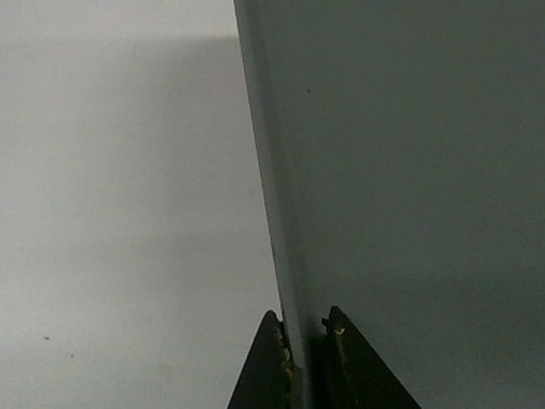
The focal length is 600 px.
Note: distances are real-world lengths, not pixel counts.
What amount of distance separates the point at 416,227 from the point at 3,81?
6.00 inches

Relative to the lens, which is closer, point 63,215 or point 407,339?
point 407,339

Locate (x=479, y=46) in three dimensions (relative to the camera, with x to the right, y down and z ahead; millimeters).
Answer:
(51, -39, 148)

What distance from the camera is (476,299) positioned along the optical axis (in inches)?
4.47

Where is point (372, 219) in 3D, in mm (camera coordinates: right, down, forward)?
(20, 3, 120)

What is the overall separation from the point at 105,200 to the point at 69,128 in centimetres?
3.1

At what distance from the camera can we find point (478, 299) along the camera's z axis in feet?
0.373

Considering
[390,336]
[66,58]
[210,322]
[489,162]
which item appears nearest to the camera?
[390,336]

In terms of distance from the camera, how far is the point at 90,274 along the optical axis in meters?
0.167

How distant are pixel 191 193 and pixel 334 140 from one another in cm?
6.9

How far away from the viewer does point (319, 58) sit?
0.465 ft

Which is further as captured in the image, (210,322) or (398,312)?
(210,322)

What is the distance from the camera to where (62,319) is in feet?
0.522

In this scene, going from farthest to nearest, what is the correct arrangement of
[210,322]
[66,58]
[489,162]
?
[66,58] > [210,322] > [489,162]

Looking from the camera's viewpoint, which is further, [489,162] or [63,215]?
[63,215]

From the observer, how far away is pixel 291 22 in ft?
0.486

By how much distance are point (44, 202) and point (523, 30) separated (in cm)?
14.4

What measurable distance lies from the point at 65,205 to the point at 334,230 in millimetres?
96

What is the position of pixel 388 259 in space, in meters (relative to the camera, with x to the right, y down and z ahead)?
(0.022, 0.011, 0.116)

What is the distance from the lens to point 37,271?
6.52 inches

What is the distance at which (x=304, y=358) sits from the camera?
0.297ft

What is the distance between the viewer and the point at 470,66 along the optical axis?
144 mm

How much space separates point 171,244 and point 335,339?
96mm
